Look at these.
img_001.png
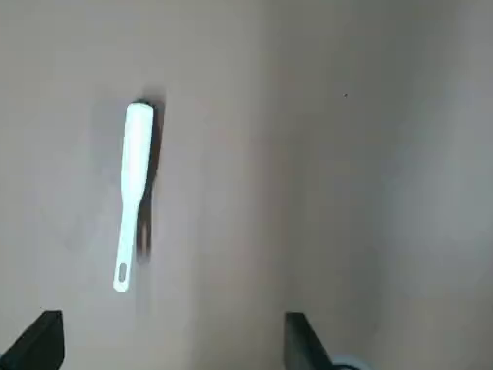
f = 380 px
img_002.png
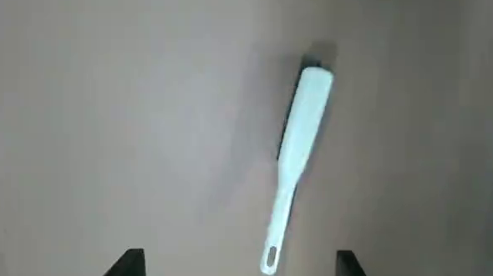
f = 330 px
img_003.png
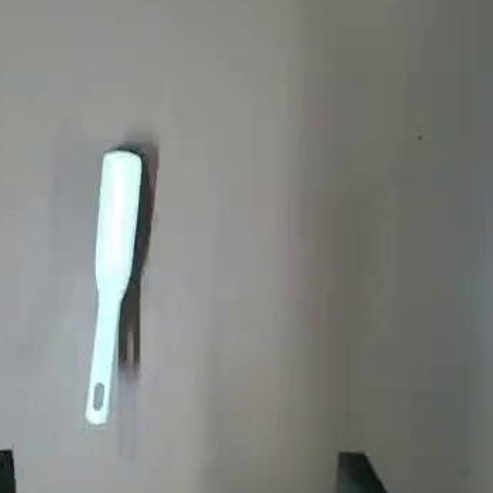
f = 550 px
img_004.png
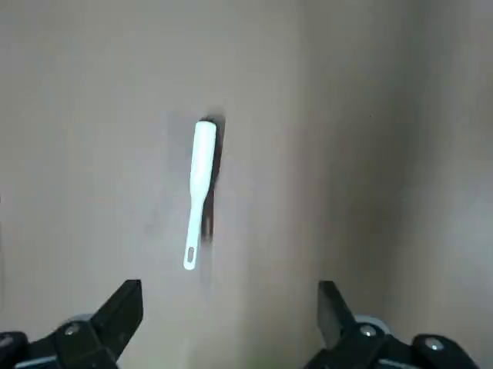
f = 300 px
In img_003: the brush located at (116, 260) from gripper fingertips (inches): 17.0
